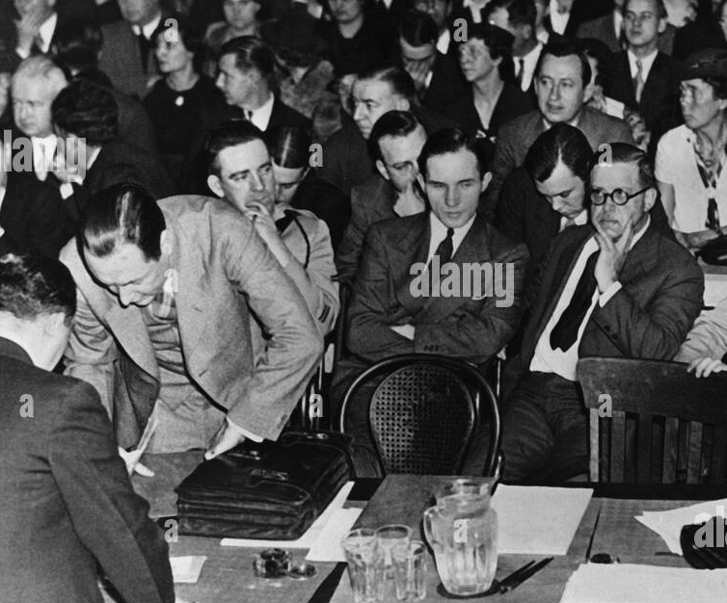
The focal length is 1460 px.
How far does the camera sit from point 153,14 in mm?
6268

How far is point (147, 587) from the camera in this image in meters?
2.49

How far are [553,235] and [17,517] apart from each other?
2511 millimetres

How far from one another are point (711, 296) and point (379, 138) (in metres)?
1.14

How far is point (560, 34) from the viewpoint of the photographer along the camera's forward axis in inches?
236

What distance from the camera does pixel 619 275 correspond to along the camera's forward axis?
392cm

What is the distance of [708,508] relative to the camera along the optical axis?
2.88 meters

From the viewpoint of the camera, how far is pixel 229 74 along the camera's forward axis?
5.38 m

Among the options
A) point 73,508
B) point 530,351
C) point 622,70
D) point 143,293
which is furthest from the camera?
point 622,70

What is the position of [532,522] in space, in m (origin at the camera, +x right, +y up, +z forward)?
(0.34, -0.44, 2.87)

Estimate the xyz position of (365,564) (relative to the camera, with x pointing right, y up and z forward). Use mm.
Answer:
(4, -463, 2558)

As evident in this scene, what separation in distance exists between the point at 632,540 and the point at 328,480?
65 centimetres

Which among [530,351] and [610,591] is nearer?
[610,591]

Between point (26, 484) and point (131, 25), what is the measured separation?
408 cm

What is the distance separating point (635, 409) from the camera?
3321 mm

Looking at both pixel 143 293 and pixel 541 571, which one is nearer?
pixel 541 571

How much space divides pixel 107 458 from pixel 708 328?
6.59ft

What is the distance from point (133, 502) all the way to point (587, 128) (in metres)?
2.70

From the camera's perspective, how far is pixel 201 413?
138 inches

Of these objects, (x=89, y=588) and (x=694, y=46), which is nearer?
(x=89, y=588)

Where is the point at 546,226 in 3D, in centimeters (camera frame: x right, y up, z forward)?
(58, 24, 464)

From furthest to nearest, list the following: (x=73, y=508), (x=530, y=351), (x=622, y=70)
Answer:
1. (x=622, y=70)
2. (x=530, y=351)
3. (x=73, y=508)

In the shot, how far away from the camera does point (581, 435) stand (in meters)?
3.95
